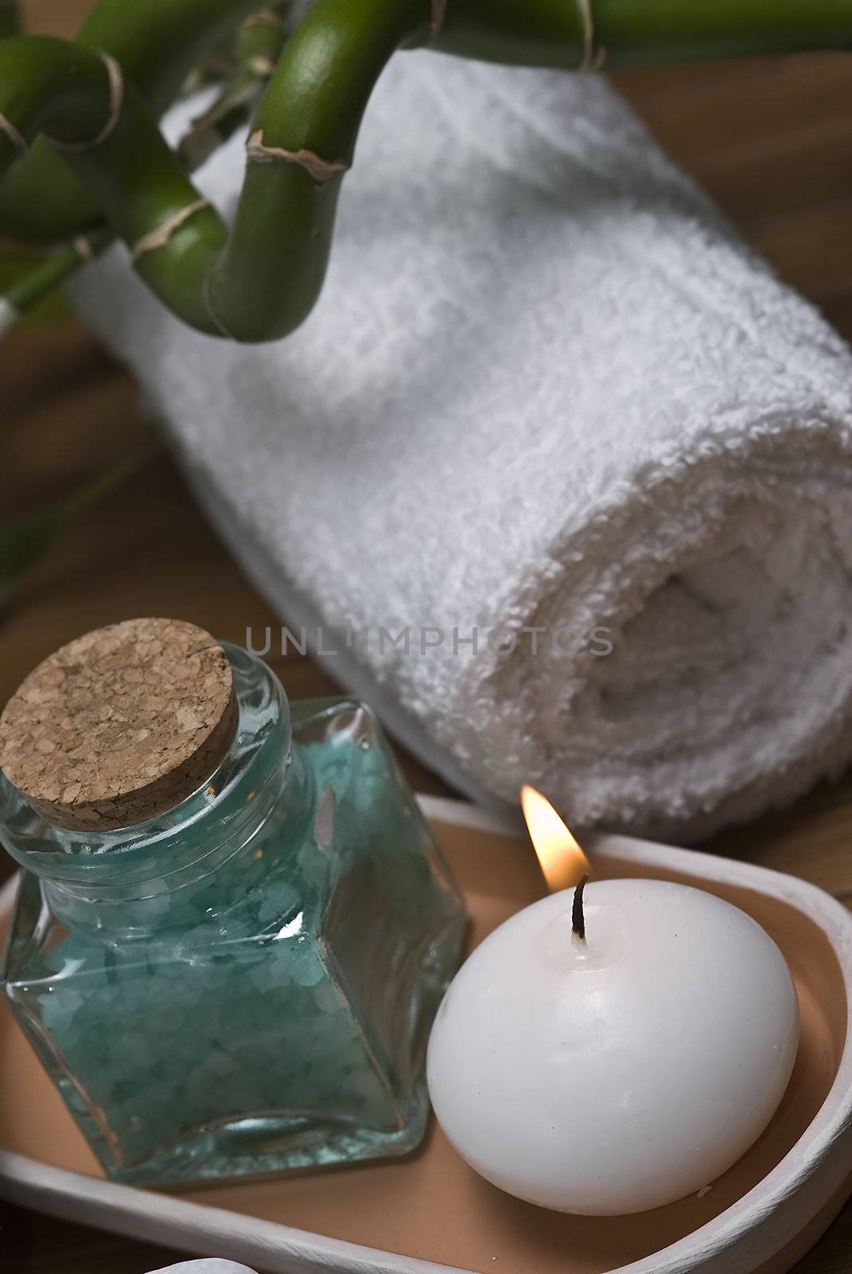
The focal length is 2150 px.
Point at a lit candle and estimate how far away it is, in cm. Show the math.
Pixel: (612, 1041)
Opposite edges: (459, 1152), (760, 930)
Apparent size = √((760 - 459)² + (1152 - 930)²) = 374 px
Real size ≈ 4.5 cm
Depth = focal length × real size / apparent size = 2150 × 4.5 / 374 = 25.9 cm
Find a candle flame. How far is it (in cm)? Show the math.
Pixel: (553, 842)
Opposite edges: (525, 783), (572, 885)
Apparent size = √((572 - 525)² + (885 - 783)²) = 112 px
Real size ≈ 1.5 cm
Depth = focal length × real size / apparent size = 2150 × 1.5 / 112 = 28.8 cm
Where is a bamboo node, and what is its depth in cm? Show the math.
Pixel: (296, 158)
Opposite edges: (246, 143), (347, 171)
Apparent size = √((347 - 246)² + (171 - 143)²) = 105 px
Real size ≈ 1.4 cm
Depth = focal length × real size / apparent size = 2150 × 1.4 / 105 = 28.7 cm
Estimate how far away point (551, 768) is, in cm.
31.0
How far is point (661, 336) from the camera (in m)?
0.306
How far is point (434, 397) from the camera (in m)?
0.327
